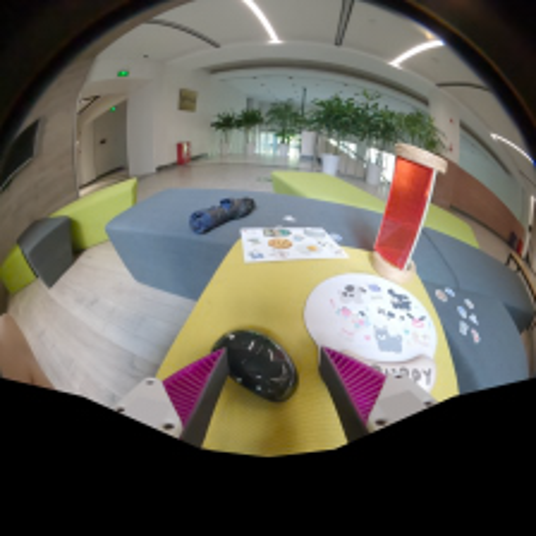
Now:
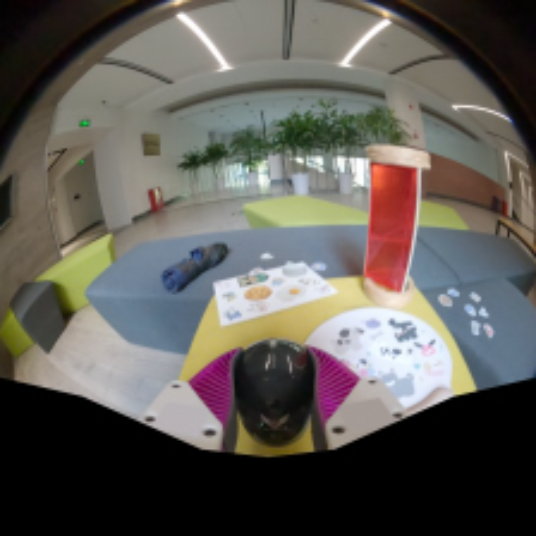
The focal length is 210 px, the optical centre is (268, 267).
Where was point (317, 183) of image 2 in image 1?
[345, 167]
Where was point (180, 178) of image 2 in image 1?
[211, 136]
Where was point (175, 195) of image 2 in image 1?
[203, 151]
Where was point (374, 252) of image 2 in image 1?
[386, 230]
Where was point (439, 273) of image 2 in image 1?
[441, 273]
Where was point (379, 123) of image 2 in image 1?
[417, 126]
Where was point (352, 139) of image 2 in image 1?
[388, 135]
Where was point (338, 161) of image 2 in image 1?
[371, 152]
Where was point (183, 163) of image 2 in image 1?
[216, 123]
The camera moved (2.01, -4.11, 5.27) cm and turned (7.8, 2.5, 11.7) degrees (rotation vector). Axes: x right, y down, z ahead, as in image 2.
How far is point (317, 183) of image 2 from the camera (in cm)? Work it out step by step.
Match in image 1: (345, 167)
Lens distortion: too large to triangulate
Depth by eye ~ 463.2 cm
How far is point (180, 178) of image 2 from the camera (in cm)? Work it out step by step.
Match in image 1: (211, 136)
Lens distortion: too large to triangulate
Depth by eye ~ 566.3 cm
